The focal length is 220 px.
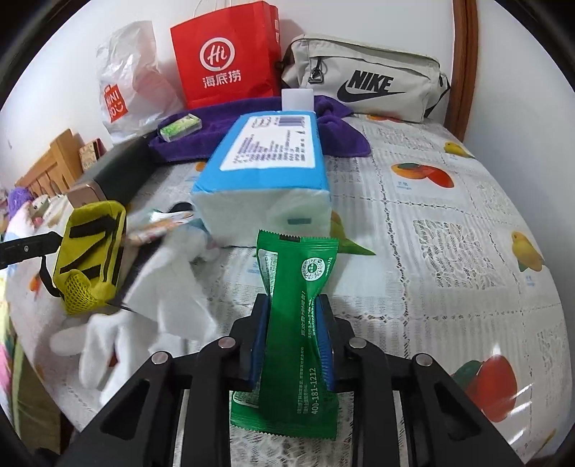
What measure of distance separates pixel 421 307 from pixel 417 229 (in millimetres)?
74

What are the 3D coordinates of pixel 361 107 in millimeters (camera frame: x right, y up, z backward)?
(142, 280, -375)

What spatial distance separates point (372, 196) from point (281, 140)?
0.333 ft

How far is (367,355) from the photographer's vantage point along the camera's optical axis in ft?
0.23

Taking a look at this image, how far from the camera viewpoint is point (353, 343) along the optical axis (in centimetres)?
7.6

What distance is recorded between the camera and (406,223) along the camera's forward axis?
17.5 cm

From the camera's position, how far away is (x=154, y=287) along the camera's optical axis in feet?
0.32

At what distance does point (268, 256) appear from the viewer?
0.13 m

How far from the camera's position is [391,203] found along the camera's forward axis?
0.19 m

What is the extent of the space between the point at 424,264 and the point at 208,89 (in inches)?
21.13

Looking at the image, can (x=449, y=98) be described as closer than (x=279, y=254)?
No

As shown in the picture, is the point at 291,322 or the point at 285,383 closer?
the point at 285,383

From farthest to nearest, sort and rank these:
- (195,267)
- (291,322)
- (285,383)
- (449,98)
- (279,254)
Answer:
(449,98)
(195,267)
(279,254)
(291,322)
(285,383)

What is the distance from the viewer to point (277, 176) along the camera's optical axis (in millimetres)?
130

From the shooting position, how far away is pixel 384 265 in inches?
5.86

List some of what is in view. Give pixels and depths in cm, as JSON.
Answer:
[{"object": "blue tissue pack", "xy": [266, 169], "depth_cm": 13.5}, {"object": "green packet", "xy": [295, 341], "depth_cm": 10.5}, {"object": "tablecloth", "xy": [449, 252], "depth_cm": 15.2}, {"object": "white glove", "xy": [144, 309], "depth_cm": 8.9}, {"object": "green sachet", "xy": [297, 323], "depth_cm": 11.1}]

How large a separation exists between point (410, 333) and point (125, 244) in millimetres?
210

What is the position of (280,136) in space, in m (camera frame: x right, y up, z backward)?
(-0.010, 0.089, -0.167)
